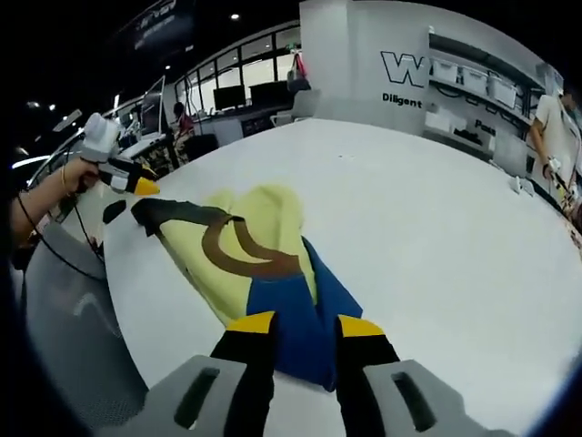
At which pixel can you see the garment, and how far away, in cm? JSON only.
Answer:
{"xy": [260, 259], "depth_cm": 18.7}

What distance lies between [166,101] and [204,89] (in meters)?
1.440

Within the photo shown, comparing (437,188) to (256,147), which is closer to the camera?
(437,188)

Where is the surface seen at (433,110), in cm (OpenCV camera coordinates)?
(141.5, -126.7, 141.2)

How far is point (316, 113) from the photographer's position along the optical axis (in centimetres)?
187.7

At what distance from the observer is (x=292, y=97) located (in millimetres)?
2190

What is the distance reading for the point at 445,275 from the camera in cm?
18.9

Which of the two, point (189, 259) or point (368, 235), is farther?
point (368, 235)

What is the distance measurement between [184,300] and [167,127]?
798 mm

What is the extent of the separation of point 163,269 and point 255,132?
2.235 metres

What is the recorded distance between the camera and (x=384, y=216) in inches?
11.19

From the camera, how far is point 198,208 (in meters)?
0.271

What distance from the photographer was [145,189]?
0.248 meters

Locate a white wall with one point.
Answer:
(364, 55)

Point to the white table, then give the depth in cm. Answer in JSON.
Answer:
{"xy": [436, 237], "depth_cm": 24.0}

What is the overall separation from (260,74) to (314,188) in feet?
13.482

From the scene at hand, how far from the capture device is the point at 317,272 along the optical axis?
0.632ft

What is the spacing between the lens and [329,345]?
127 mm

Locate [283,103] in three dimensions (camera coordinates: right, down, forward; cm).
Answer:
(-27.6, -183.0, 237.7)

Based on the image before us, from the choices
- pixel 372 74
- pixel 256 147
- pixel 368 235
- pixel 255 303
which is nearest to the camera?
pixel 255 303
